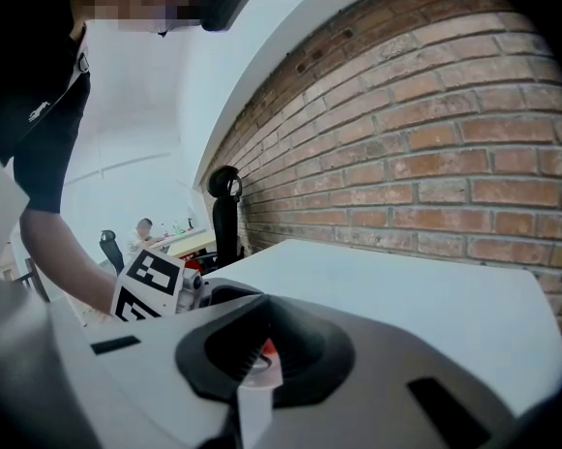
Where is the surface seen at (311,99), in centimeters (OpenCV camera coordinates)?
(10.1, -39.7, 38.0)

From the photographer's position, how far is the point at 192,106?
3.088 feet

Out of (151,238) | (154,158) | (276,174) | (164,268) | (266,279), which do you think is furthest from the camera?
(154,158)

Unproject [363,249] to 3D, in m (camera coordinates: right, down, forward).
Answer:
(0.247, 0.073, 0.405)

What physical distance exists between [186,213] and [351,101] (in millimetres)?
2387

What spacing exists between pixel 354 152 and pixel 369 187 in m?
0.100

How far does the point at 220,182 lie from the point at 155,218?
1.877 m

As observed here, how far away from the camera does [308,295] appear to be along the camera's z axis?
285mm

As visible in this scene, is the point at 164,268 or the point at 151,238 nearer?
the point at 164,268

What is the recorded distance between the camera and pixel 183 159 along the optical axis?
77.29 inches

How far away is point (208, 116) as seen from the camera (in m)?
0.709

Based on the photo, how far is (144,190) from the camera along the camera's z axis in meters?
1.643

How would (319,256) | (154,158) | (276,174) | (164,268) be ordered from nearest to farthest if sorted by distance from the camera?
(164,268)
(319,256)
(276,174)
(154,158)

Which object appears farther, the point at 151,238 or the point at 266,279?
the point at 151,238

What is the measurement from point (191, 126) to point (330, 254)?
1.609 meters

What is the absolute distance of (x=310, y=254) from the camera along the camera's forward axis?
46.7 cm

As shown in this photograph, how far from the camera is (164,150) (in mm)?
1786

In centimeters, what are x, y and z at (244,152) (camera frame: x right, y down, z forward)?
(-21.0, -41.8, 78.4)

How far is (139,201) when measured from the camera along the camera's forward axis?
1602 millimetres

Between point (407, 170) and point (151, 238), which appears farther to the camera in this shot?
point (151, 238)

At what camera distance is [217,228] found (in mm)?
604

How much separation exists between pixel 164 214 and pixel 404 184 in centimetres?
254.1

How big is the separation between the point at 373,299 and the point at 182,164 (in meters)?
2.692
